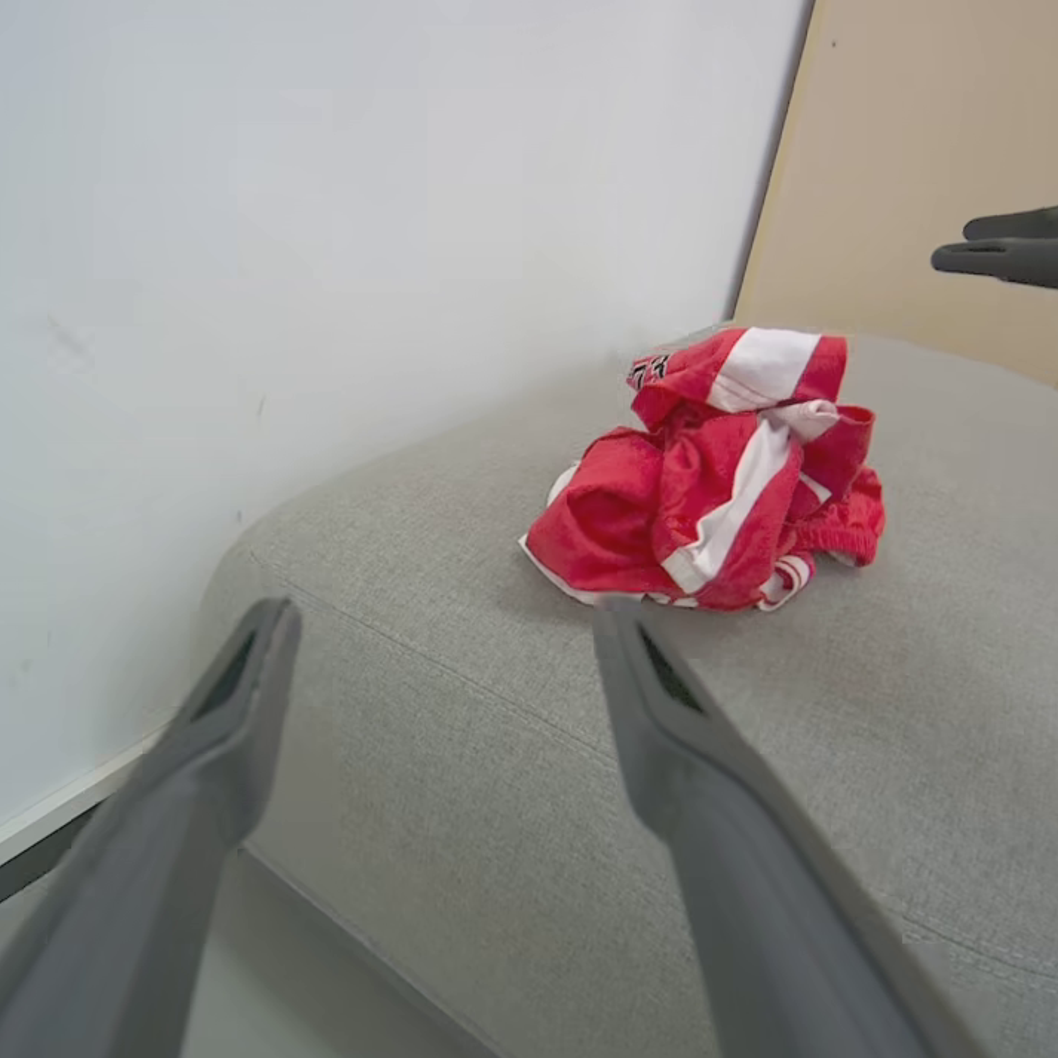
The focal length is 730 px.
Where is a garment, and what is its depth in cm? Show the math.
Location: (701, 503)
Opposite edges: (569, 468), (871, 468)
Apparent size = 871 − 569 = 302 px
Real size ≈ 15.0 cm
Distance from the camera = focal length × real size / apparent size = 730 × 15.0 / 302 = 36.3 cm
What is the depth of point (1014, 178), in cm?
100.4
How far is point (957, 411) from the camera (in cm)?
66.1
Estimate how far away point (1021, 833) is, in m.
0.288
